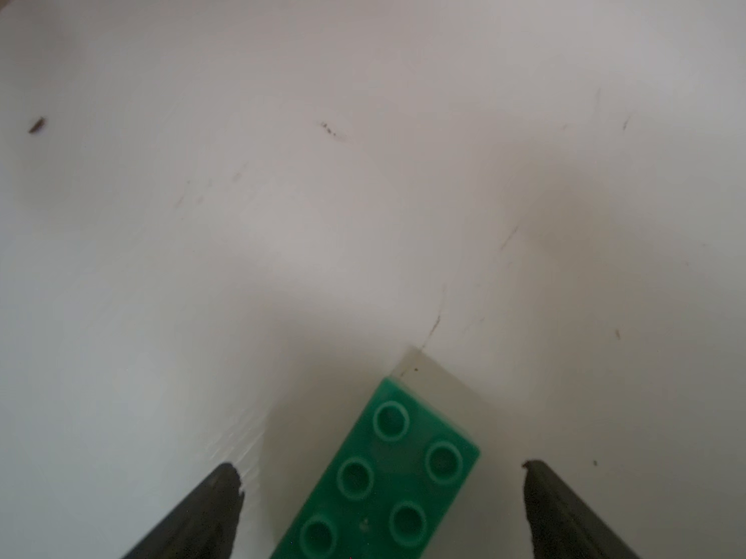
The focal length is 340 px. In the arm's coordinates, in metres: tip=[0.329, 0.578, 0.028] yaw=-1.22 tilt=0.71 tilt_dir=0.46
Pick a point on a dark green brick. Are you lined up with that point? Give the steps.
Dark green brick: pixel (377, 520)
Going straight down, the gripper lands at: (373, 488)
Offset right in the image ≈ 0.002 m
Offset up in the image ≈ -0.005 m
Image right, in the arm's axes = (cos(yaw), sin(yaw)) = (cos(-1.22), sin(-1.22)) = (0.344, -0.939)
Image up, in the arm's axes = (-sin(yaw), cos(yaw)) = (0.939, 0.344)
Move = offset right × image right + offset up × image up = 0.002 × (0.344, -0.939) + (-0.005) × (0.939, 0.344) = (-0.004, -0.004) m
Target = tip + move = (0.329, 0.578) + (-0.004, -0.004) = (0.325, 0.574) m
Distance to move = √((-0.004)² + (-0.004)²) = 0.006 m
Lined up (within 0.02 m)? 0.006 < 0.02, so yes
